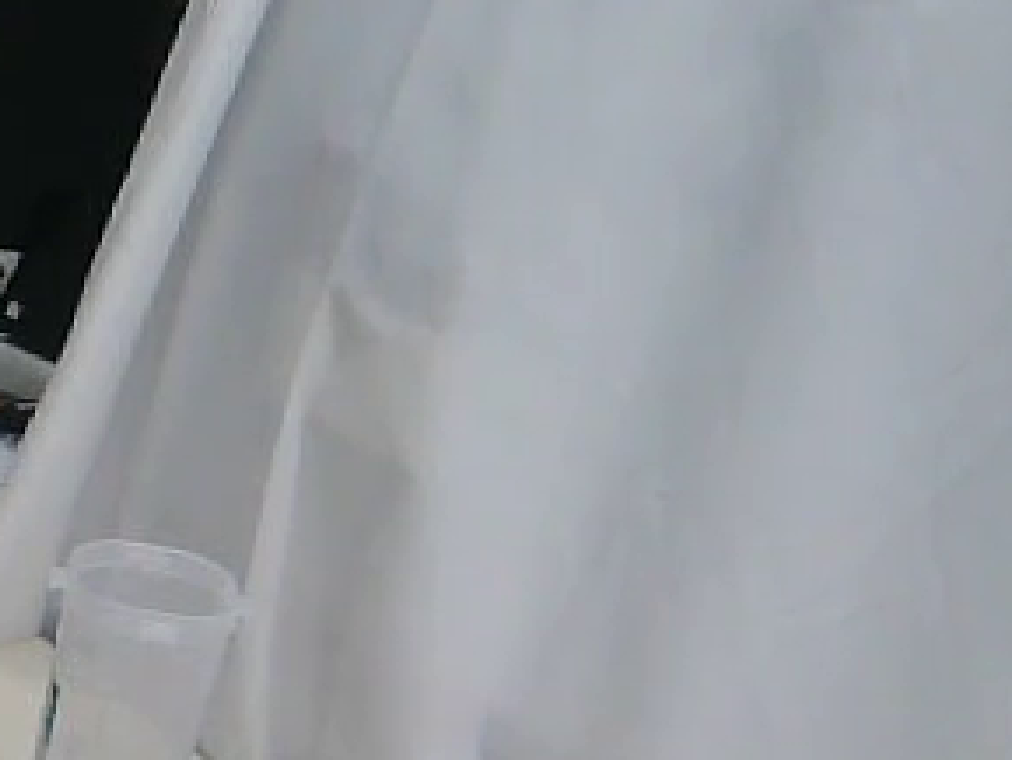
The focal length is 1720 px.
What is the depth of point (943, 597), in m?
0.785
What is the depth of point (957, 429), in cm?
78.6
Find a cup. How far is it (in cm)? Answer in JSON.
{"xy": [148, 614], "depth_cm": 78.5}
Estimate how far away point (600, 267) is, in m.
0.892
